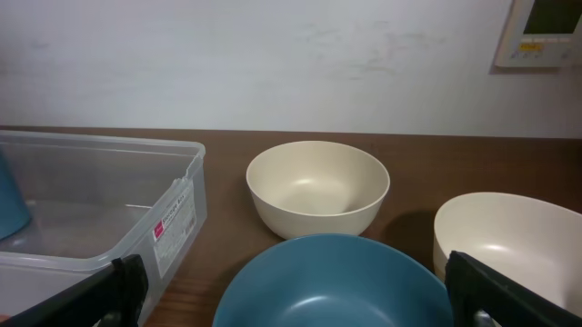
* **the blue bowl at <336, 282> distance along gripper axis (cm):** 12.4
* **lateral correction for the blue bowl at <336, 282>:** right
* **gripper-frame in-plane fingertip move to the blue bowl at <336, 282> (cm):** right: 4.3, then down: 13.6
